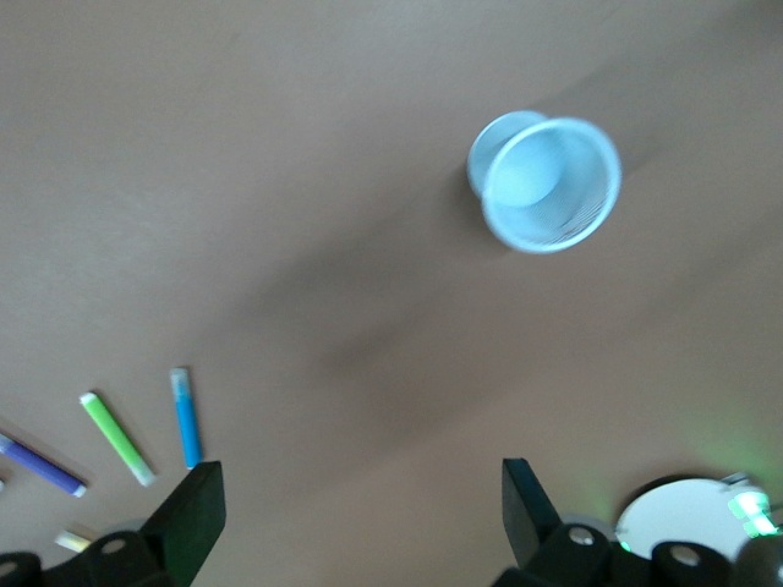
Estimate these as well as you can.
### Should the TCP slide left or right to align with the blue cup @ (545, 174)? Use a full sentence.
With the gripper as reference, the blue cup @ (545, 174) sits to the right.

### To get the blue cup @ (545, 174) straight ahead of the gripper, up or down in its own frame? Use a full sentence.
For pointing at the blue cup @ (545, 174), the required vertical shift in the gripper's frame is up.

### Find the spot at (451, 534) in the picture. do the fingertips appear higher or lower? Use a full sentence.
In the picture, the fingertips appear higher than the spot at (451, 534).

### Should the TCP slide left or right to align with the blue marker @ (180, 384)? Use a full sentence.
With the gripper as reference, the blue marker @ (180, 384) sits to the left.

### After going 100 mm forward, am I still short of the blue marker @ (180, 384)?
yes

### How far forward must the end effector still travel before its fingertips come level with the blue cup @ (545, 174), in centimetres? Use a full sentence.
Along the tool axis, the blue cup @ (545, 174) sits beyond the tool tip by 25.2 cm.

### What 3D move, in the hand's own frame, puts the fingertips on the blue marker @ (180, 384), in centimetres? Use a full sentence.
The hand-frame displacement from the fingertips to the blue marker @ (180, 384) is 21.4 cm to the left, 7.4 cm down and 33.3 cm forward.

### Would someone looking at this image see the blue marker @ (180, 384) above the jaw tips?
Yes.

